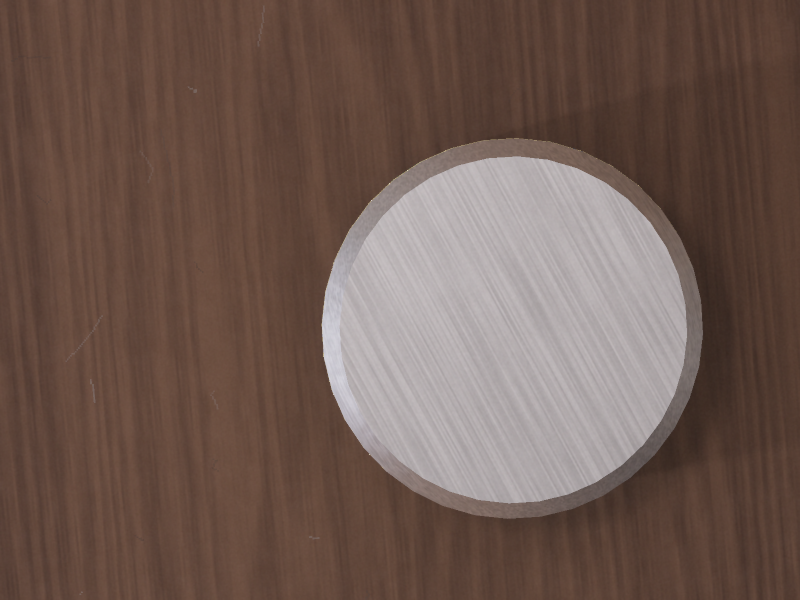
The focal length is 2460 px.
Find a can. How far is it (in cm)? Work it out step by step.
Position in the image: (512, 328)
Opposite edges: (343, 244), (681, 413)
Size in pixels = sqrt((681 - 343)**2 + (413 - 244)**2) = 378 px
Real size ~ 8.4 cm
Distance = focal length * real size / size in pixels = 2460 * 8.4 / 378 = 54.7 cm
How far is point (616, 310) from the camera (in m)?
0.544
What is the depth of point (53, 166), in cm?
57.7
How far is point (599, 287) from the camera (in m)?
0.543
